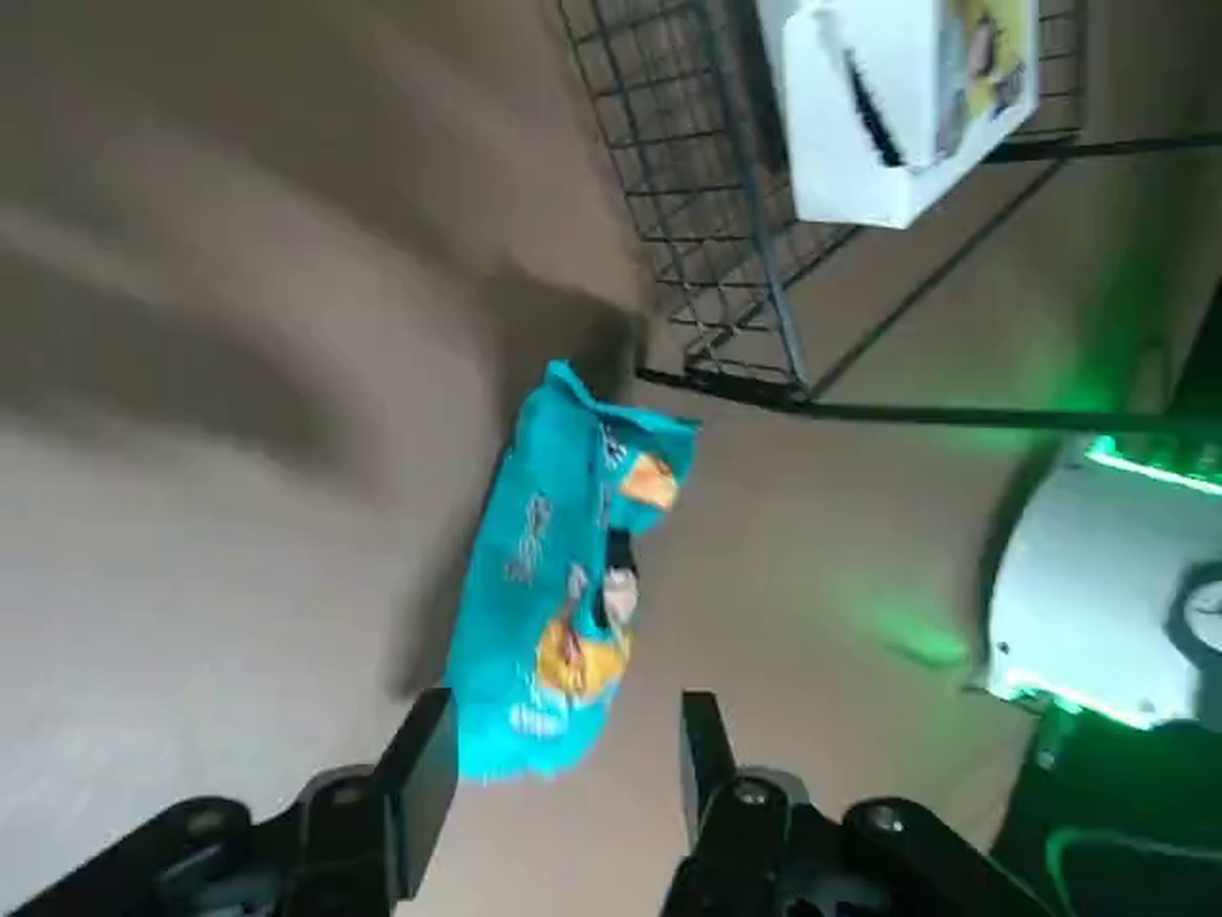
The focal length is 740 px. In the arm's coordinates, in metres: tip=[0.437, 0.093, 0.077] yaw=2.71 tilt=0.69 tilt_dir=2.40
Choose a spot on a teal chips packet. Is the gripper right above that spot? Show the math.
Teal chips packet: at (562, 574)
Going straight down, the gripper lands at: (427, 594)
Offset right in the image ≈ 0.025 m
Offset up in the image ≈ 0.011 m
Image right, in the arm's axes = (cos(yaw), sin(yaw)) = (cos(2.71), sin(2.71)) = (-0.908, 0.418)
Image up, in the arm's axes = (-sin(yaw), cos(yaw)) = (-0.418, -0.908)
Move = offset right × image right + offset up × image up = 0.025 × (-0.908, 0.418) + 0.011 × (-0.418, -0.908) = (-0.027, 0.000) m
Target = tip + move = (0.437, 0.093) + (-0.027, 0.000) = (0.410, 0.093) m
Distance to move = √((-0.027)² + 0.000²) = 0.027 m
Lined up (within 0.02 m)? 0.027 ≥ 0.02, so no
